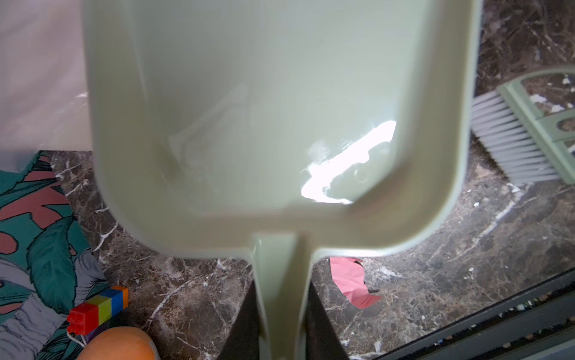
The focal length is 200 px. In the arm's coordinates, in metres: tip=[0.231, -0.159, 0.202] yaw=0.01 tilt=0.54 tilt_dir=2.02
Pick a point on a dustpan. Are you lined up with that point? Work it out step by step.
Dustpan: pixel (280, 126)
Where the gripper would land: (280, 290)
Error right in the image: about 0.007 m
Error up in the image: about 0.066 m
Image right, in the arm's axes = (cos(yaw), sin(yaw)) = (cos(0.01), sin(0.01)) = (1.000, 0.010)
Image up, in the arm's axes = (-sin(yaw), cos(yaw)) = (-0.010, 1.000)
Move = error right * image right + error up * image up = 0.007 * (1.000, 0.010) + 0.066 * (-0.010, 1.000) = (0.006, 0.066) m
Target = tip + move = (0.231, -0.159) + (0.006, 0.066) = (0.237, -0.093) m
Length of the move = sqrt(0.006^2 + 0.066^2) = 0.066 m
Lined up (within 0.02 m)? 0.066 >= 0.02, so no
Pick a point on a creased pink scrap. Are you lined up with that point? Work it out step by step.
Creased pink scrap: pixel (348, 274)
Where the gripper would land: (280, 290)
Error right in the image: about 0.045 m
Error up in the image: about -0.069 m (measured in the arm's xy plane; from this camera angle, the point appears above the landing spot)
Image right, in the arm's axes = (cos(yaw), sin(yaw)) = (cos(0.01), sin(0.01)) = (1.000, 0.010)
Image up, in the arm's axes = (-sin(yaw), cos(yaw)) = (-0.010, 1.000)
Move = error right * image right + error up * image up = 0.045 * (1.000, 0.010) + (-0.069) * (-0.010, 1.000) = (0.046, -0.069) m
Target = tip + move = (0.231, -0.159) + (0.046, -0.069) = (0.277, -0.228) m
Length of the move = sqrt(0.046^2 + (-0.069)^2) = 0.083 m
Lined up (within 0.02 m)? 0.083 >= 0.02, so no
